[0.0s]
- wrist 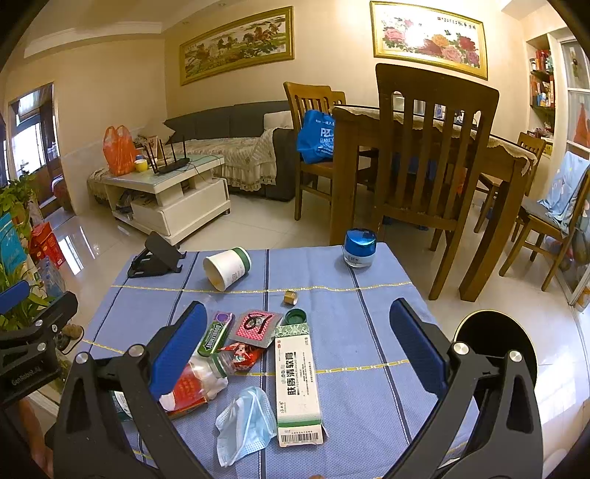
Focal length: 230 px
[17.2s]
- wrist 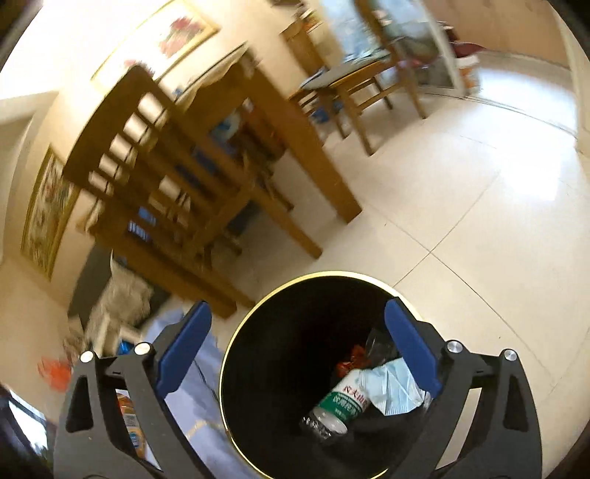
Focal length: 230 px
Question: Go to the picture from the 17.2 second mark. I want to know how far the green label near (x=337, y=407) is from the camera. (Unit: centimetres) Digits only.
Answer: 23.5

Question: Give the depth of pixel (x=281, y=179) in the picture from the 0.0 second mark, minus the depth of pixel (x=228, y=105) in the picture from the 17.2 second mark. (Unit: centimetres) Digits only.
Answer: 114.5

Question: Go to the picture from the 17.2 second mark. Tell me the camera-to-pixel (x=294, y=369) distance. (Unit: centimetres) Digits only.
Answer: 30.3

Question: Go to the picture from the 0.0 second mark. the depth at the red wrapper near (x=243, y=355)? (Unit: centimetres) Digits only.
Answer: 24.9

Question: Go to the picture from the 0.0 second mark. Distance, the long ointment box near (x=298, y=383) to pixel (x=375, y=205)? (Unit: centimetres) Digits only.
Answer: 74.3

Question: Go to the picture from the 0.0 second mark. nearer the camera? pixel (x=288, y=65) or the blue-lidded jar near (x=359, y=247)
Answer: blue-lidded jar near (x=359, y=247)

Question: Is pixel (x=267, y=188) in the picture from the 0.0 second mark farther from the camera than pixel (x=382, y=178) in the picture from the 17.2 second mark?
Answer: Yes.

